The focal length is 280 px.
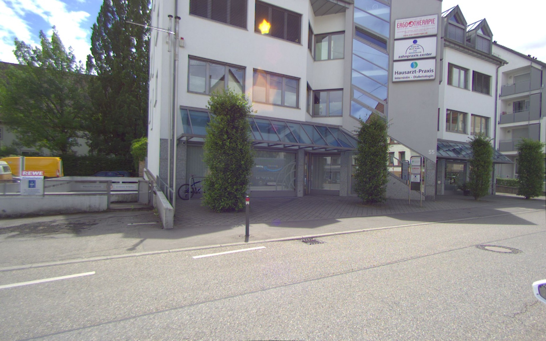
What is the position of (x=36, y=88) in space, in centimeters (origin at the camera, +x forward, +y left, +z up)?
(2920, 2484, 847)

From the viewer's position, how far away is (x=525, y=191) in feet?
63.0

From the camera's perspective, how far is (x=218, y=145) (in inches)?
360

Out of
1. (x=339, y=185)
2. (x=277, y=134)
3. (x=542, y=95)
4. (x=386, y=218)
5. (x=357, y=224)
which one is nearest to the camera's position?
(x=357, y=224)

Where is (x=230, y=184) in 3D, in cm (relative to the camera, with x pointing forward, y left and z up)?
(913, 146, -37)

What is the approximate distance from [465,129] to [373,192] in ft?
46.9

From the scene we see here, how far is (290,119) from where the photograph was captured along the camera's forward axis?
47.2 feet

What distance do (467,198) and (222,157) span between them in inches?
574

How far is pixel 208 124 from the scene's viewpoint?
930 cm

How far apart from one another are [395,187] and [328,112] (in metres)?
5.55

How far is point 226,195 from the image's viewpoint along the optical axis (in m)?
9.23

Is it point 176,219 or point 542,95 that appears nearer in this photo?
point 176,219

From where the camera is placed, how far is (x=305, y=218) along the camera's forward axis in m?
8.57

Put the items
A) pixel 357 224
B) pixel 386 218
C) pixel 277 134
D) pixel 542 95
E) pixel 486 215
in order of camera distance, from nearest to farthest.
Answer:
1. pixel 357 224
2. pixel 386 218
3. pixel 486 215
4. pixel 277 134
5. pixel 542 95

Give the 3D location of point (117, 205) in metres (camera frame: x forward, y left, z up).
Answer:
(9.62, 5.42, -1.07)

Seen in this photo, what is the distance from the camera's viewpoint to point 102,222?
7.08 meters

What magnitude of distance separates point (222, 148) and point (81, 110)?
116 ft

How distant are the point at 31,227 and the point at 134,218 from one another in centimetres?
212

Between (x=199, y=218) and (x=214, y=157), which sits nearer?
(x=199, y=218)

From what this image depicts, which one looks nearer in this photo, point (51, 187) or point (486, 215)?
point (51, 187)

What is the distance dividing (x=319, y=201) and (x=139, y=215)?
24.1 ft

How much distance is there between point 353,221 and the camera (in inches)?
322

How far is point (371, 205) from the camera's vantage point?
464 inches
